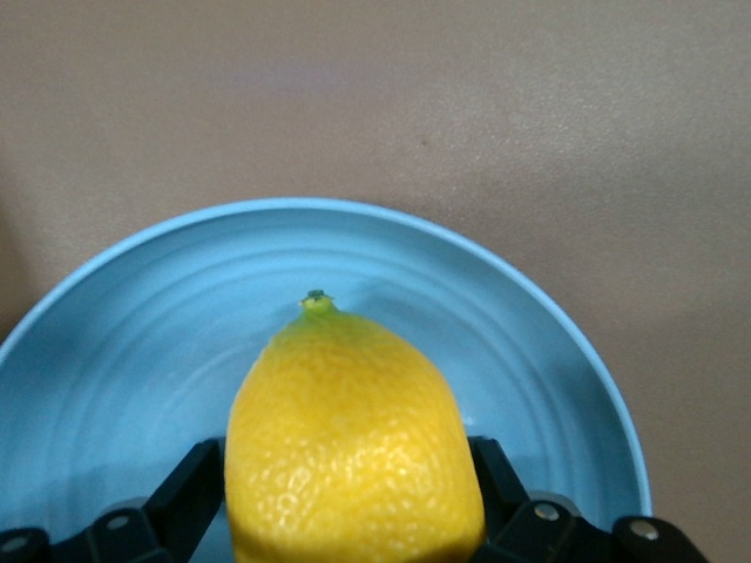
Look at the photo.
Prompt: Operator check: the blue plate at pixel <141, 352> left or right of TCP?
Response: left

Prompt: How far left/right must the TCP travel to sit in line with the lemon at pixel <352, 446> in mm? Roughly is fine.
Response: right by 5 mm

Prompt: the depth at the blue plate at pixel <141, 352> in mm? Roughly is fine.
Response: approximately 132 mm

